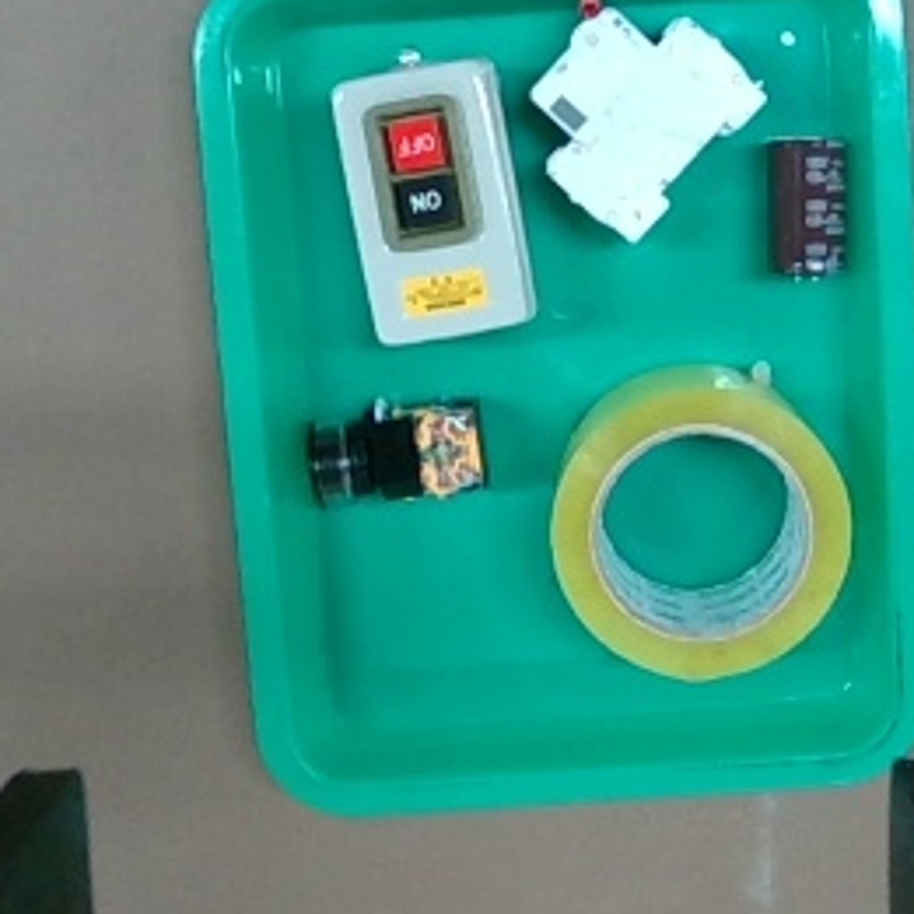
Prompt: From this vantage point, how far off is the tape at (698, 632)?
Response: 50.7 cm

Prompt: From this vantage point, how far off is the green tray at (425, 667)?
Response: 55.4 cm

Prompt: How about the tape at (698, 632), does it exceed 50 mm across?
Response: yes

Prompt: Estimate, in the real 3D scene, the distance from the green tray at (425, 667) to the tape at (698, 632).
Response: 12.0 cm

